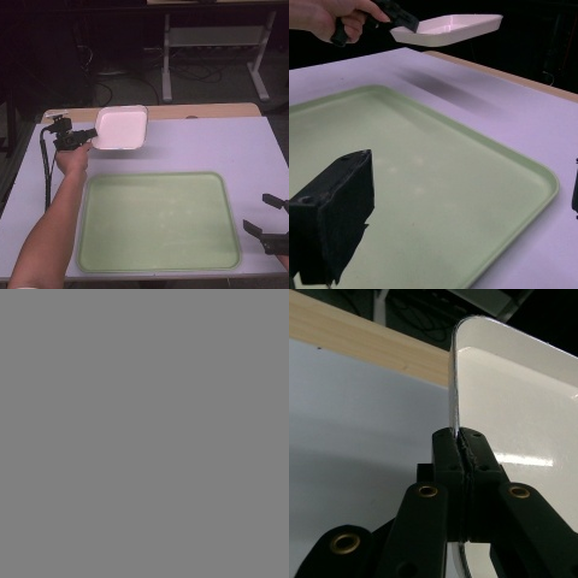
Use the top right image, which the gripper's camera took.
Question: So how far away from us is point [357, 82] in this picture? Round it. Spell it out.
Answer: Fifty-five centimetres.

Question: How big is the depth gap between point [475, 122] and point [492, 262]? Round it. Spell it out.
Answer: Twenty centimetres.

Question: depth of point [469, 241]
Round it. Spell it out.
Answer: Twenty-two centimetres.

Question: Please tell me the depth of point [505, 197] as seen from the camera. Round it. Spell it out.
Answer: Twenty-six centimetres.

